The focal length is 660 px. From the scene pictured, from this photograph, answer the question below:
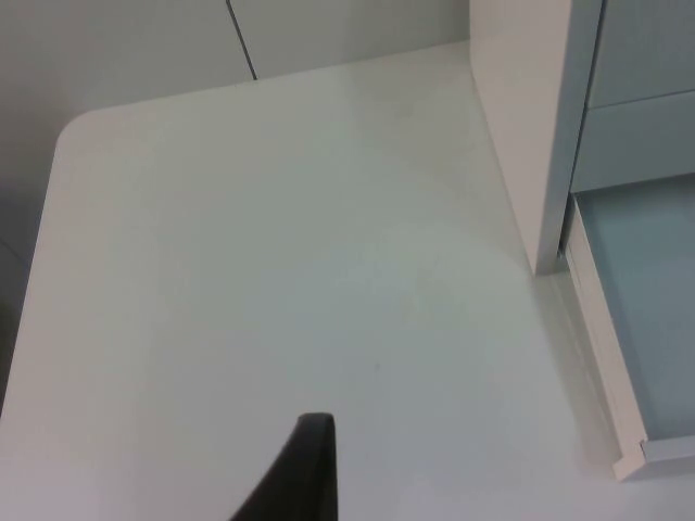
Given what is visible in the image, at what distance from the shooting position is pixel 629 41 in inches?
13.40

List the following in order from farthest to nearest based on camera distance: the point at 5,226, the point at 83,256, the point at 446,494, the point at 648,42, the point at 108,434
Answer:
the point at 5,226 → the point at 83,256 → the point at 108,434 → the point at 446,494 → the point at 648,42

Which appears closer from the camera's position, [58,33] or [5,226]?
[58,33]

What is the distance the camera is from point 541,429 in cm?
45.9

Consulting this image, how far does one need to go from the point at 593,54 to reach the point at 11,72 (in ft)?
1.87

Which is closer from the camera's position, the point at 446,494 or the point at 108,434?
the point at 446,494

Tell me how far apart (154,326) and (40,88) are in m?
0.31

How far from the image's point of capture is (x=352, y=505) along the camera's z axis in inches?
17.74

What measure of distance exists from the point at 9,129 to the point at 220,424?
1.468 feet

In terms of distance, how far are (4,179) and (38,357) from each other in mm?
328

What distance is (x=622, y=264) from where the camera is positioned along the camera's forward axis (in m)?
0.51

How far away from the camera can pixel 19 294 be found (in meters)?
0.92

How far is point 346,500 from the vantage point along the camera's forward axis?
17.82 inches

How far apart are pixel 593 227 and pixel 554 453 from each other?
161 mm

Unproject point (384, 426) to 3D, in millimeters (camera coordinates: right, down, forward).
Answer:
(24, 110, 477)

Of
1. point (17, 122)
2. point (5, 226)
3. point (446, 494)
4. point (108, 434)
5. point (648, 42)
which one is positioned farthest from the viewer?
point (5, 226)

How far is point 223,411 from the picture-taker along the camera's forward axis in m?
0.50

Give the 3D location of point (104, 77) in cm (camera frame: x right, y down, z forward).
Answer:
(-25.1, -19.8, 68.4)

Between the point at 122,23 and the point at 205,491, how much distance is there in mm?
438

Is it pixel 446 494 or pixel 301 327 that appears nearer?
pixel 446 494

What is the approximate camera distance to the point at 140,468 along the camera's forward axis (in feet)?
1.60

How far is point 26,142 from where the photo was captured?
0.74 meters

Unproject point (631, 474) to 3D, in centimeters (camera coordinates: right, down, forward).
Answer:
(17.4, 12.6, 41.7)
